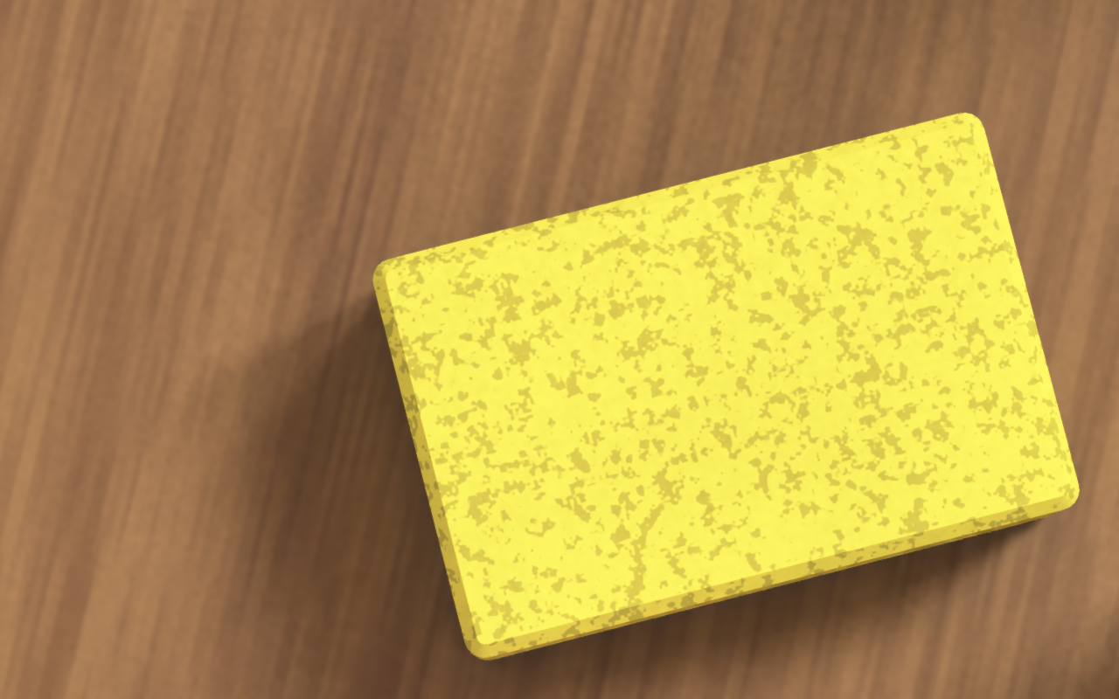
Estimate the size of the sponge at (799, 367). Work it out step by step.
Physical span ≈ 9.6 cm
Opposite edges: (420, 465), (1030, 308)
Apparent span = √((1030 - 420)² + (465 - 308)²) = 630 px
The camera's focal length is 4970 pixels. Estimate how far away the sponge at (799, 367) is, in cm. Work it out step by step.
Distance = focal length · physical span / apparent span = 4970 · 9.6 / 630 = 75.7 cm
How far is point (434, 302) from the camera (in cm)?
75.4
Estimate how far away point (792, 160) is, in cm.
75.7
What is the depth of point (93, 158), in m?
0.795
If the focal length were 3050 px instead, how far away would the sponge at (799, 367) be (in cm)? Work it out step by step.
Distance = focal length · physical span / apparent span = 3050 · 9.6 / 630 = 46.5 cm
